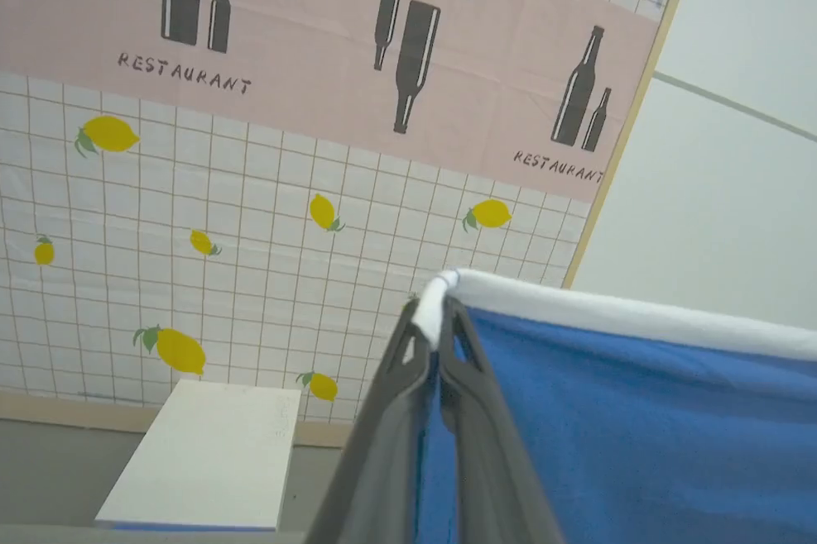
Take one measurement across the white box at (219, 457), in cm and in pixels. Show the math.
Real span ≈ 22.1 cm
Opposite edges: (135, 450), (288, 464)
Span in pixels = √((288 - 135)² + (464 - 450)²) = 154 px
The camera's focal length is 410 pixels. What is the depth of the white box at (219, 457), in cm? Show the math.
Distance = focal length · real span / span in pixels = 410 · 22.1 / 154 = 58.8 cm
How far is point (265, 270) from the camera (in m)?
0.674
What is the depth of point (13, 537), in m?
0.259
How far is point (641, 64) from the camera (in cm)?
64.7
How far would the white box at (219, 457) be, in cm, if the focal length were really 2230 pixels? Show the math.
Distance = focal length · real span / span in pixels = 2230 · 22.1 / 154 = 320.0 cm
